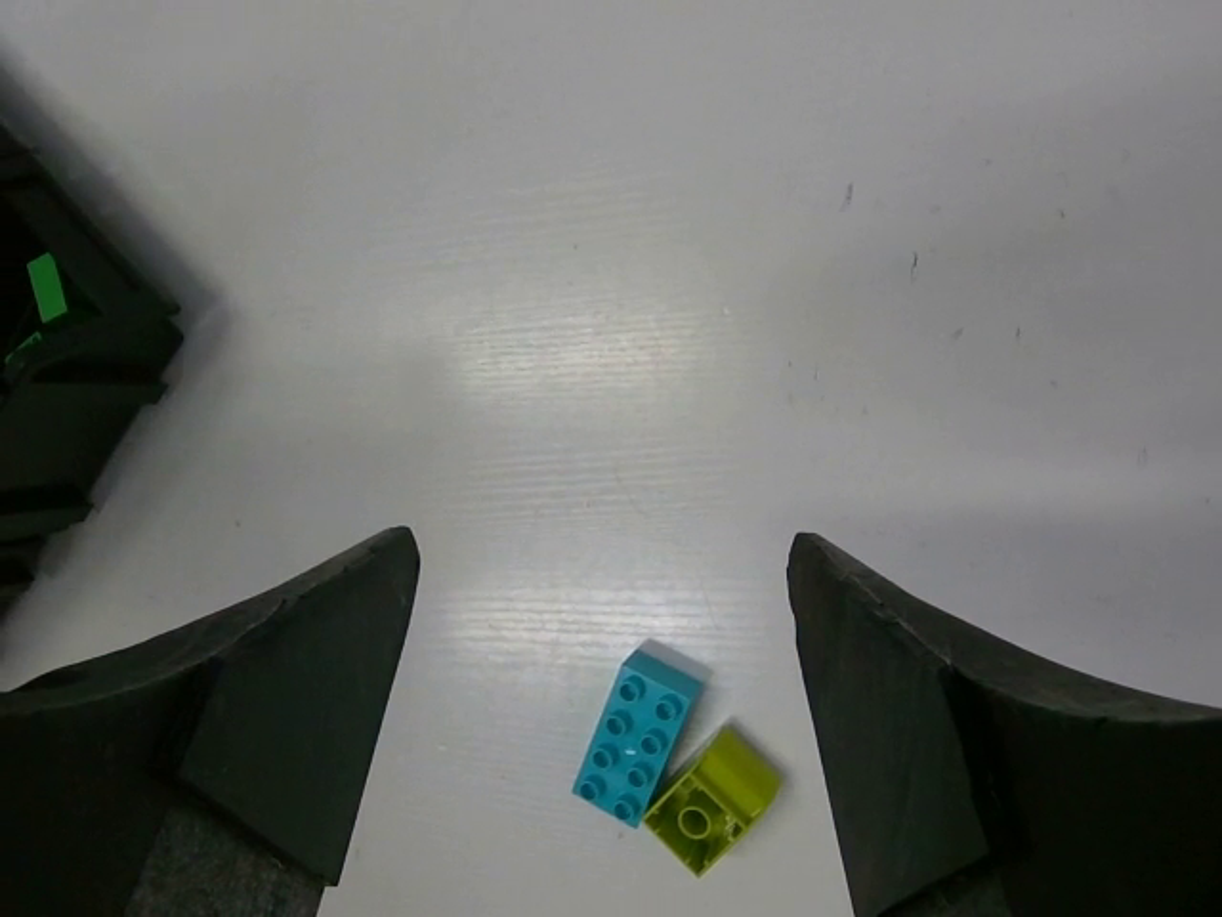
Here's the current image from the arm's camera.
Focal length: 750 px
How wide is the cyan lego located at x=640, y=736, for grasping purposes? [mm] It's about 32 mm across.
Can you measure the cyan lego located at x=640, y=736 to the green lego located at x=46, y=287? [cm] 36.1 cm or so.
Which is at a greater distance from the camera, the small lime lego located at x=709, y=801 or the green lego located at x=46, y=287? It would be the green lego.
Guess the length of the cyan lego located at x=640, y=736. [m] Best guess, 0.067 m.
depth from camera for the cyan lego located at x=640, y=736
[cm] That's 30.1 cm.
